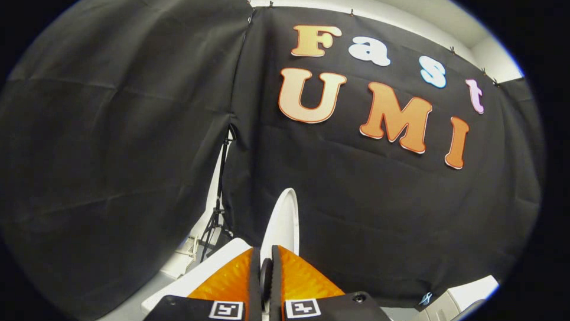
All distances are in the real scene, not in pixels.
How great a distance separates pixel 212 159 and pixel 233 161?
0.159 m

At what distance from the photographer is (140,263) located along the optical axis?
562 millimetres

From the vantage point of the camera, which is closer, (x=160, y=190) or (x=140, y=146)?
(x=140, y=146)

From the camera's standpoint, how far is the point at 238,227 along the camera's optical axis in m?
1.207

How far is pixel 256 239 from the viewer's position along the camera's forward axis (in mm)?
1174

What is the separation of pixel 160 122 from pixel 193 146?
256 millimetres

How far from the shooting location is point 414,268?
2.645 ft

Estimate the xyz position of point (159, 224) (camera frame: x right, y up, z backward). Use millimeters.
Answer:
(-556, -327, -689)

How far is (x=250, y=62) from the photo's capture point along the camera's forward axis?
1049 mm

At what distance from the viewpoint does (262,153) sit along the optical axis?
112.4cm

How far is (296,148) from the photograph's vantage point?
3.349 ft

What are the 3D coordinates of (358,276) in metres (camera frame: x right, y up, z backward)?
(0.469, -0.791, -0.909)

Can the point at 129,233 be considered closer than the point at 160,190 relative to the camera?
Yes

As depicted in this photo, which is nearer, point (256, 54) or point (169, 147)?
point (169, 147)

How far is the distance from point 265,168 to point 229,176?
9.56 inches

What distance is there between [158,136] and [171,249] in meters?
0.682

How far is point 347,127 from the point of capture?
0.934 meters

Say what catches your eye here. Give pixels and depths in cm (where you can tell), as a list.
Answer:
- black cloth wall (384, 206): 87.8 cm
- thin black tripod stand (218, 210): 116.5 cm
- white toilet lid (284, 220)
